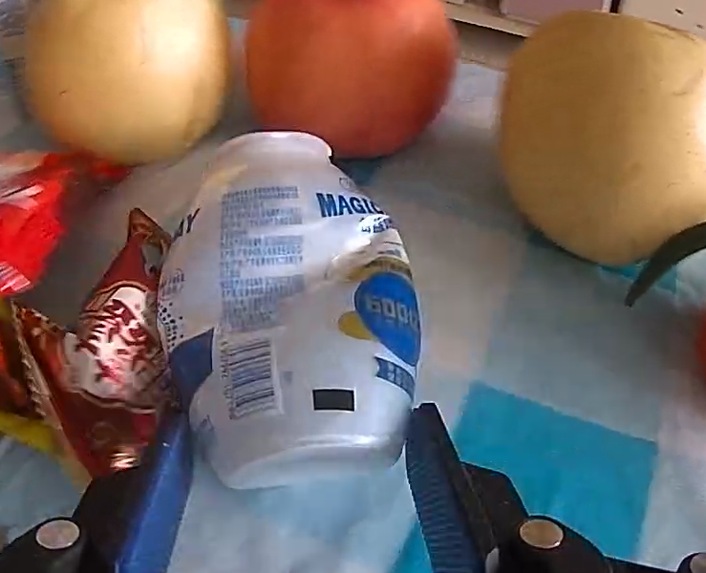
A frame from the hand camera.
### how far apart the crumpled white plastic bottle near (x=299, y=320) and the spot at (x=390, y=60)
about 97 mm

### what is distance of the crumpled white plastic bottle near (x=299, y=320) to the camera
about 120 mm

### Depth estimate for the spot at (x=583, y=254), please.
about 172 mm

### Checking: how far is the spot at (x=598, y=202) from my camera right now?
about 152 mm

